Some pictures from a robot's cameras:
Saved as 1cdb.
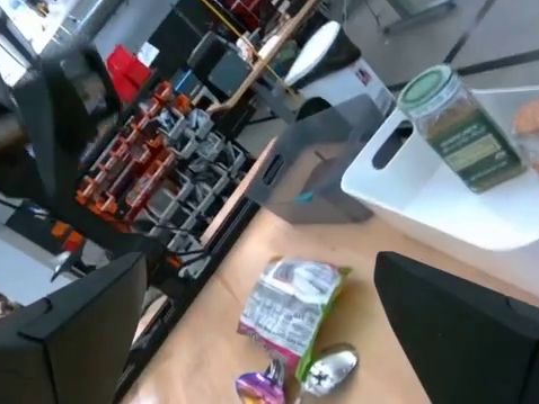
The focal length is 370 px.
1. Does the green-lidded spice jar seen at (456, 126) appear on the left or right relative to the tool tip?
right
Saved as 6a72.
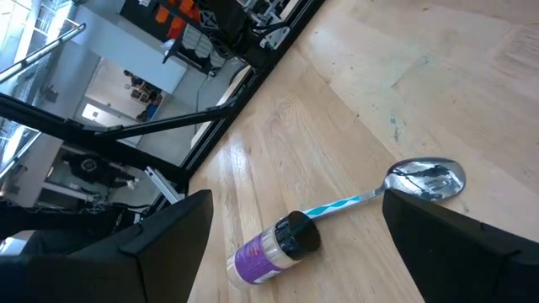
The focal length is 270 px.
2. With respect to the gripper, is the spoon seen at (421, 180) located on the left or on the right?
right
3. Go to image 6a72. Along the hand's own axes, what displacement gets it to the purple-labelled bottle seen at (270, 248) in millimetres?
left 12 mm / down 130 mm / forward 128 mm
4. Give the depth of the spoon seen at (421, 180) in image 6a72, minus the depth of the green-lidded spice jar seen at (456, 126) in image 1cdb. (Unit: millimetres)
-59 mm
